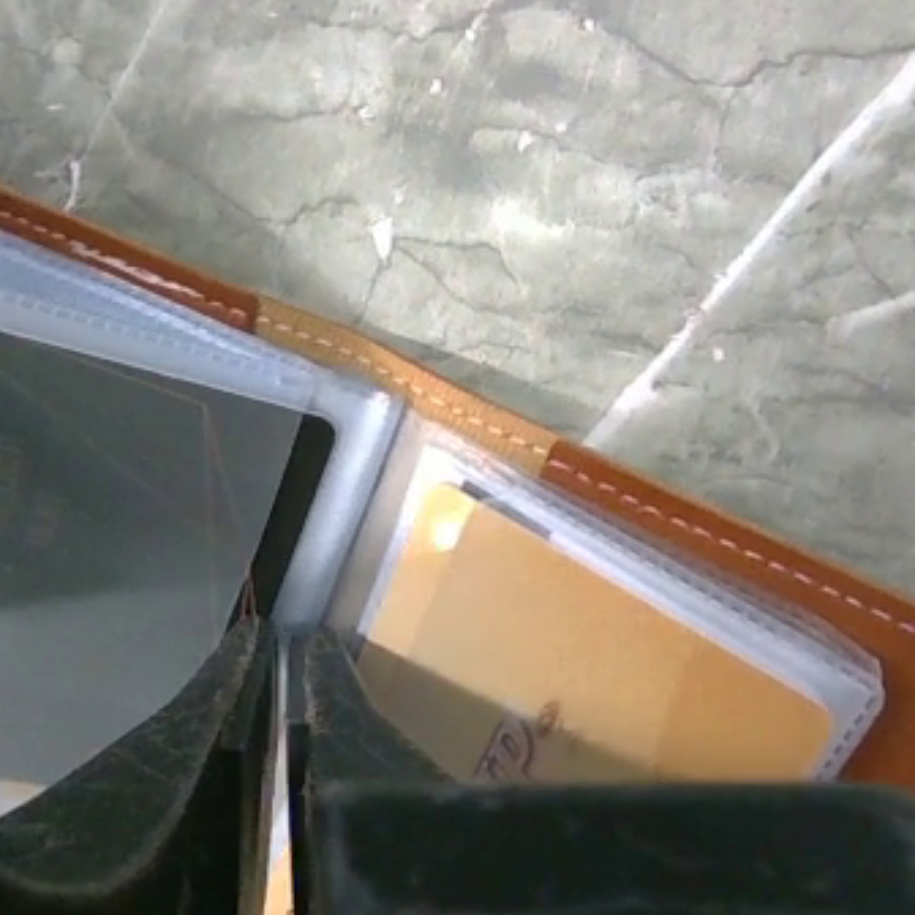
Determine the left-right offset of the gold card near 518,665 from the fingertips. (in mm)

Right by 27 millimeters.

